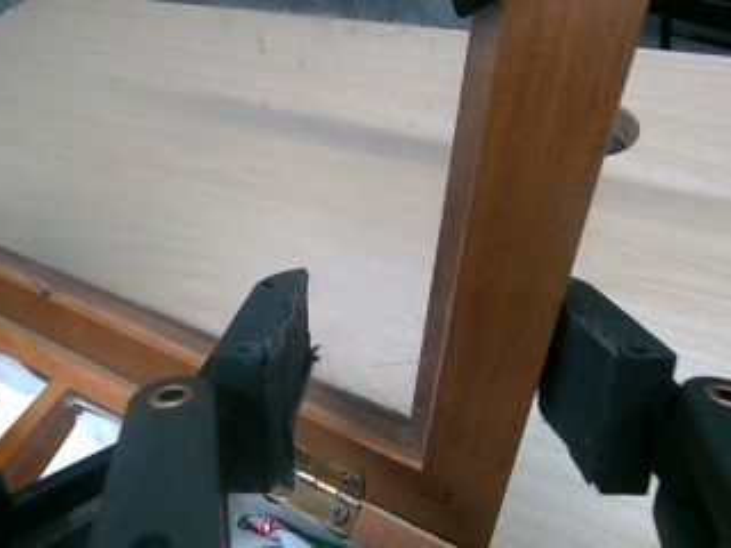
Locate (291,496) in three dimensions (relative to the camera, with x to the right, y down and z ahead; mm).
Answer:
(-18, 55, 122)

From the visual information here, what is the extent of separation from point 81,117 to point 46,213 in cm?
9.6

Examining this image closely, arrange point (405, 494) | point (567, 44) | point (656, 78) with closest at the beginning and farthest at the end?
1. point (567, 44)
2. point (405, 494)
3. point (656, 78)

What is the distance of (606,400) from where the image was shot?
2.82 inches

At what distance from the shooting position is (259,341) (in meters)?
0.076

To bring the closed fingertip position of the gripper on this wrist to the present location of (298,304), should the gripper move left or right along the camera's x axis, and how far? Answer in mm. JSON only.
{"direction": "left", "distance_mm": 23}

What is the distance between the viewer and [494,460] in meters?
0.086

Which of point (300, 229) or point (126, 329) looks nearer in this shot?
point (126, 329)

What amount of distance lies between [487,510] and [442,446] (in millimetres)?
14

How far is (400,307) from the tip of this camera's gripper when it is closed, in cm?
10.2

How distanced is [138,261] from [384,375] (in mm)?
144

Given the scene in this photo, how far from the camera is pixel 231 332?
0.080m

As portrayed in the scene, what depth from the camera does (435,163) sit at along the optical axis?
0.266 metres

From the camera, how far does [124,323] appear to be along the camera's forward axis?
0.548 feet

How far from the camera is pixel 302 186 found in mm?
270

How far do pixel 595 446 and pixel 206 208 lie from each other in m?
0.238

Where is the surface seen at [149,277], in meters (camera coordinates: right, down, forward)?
(-0.106, 0.002, 0.245)

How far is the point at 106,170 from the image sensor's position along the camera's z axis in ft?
1.000

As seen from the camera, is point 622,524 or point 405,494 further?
point 622,524

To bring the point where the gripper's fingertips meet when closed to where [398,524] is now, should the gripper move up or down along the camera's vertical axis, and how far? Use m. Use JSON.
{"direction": "down", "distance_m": 0.051}

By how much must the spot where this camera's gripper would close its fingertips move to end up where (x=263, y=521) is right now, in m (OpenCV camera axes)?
(-0.037, 0.056, 0.014)

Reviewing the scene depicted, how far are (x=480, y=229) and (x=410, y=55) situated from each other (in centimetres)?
29.8

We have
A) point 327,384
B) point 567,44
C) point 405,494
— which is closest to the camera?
point 567,44

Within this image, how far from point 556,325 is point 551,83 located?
40 millimetres

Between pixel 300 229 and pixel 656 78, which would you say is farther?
pixel 656 78

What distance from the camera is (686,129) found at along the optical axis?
0.255 m

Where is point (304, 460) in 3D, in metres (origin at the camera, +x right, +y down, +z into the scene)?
(-0.014, 0.043, 0.114)
